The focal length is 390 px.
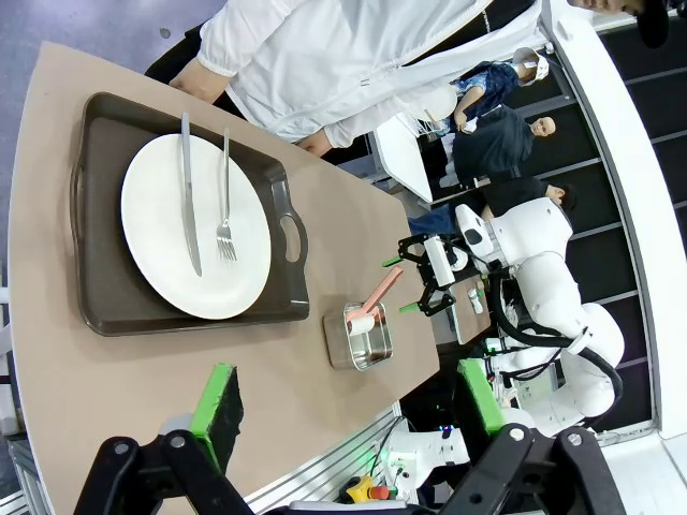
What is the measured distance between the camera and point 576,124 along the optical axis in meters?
3.601

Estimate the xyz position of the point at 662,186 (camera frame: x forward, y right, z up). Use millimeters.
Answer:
(3022, 3344, 808)

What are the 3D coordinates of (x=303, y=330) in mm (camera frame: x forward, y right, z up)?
(656, -66, -115)

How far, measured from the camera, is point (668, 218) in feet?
9.847

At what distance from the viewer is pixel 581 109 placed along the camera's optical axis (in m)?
3.559

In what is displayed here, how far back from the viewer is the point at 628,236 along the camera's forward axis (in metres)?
3.286

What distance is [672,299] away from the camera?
2.965 meters

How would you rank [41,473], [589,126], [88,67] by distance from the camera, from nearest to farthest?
[41,473] < [88,67] < [589,126]

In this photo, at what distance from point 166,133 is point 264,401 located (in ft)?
1.318

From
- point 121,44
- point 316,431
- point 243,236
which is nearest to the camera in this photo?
point 243,236

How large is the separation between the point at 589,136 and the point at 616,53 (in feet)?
3.734

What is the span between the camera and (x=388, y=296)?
1003mm

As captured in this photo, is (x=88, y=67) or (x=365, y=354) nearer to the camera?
(x=88, y=67)

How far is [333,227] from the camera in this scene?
2.765 feet

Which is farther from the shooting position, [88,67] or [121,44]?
[121,44]

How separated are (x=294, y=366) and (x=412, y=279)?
691mm

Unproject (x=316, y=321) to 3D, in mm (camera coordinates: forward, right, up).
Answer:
(696, -46, -104)

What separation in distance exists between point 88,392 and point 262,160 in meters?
0.455

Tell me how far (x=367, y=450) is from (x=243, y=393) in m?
0.641

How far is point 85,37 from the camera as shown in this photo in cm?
118.7

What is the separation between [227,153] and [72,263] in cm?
28.3

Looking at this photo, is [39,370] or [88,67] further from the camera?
[88,67]

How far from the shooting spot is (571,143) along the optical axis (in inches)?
143.72
